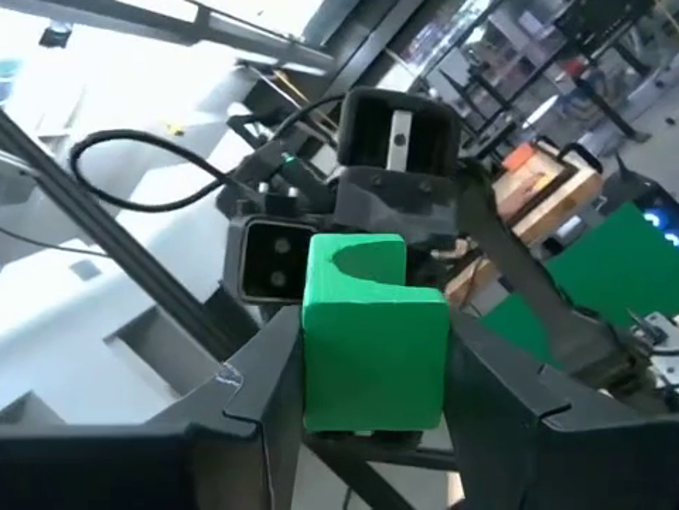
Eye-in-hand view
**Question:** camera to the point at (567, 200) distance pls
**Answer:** The distance between the lens and the point at (567, 200) is 1.41 meters.

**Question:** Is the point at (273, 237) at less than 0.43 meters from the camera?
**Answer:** Yes

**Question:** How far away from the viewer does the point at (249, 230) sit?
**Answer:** The picture puts the point at (249, 230) at a depth of 0.24 meters.

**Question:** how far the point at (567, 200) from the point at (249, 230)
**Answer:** The distance separating the point at (567, 200) and the point at (249, 230) is roughly 1.39 meters.

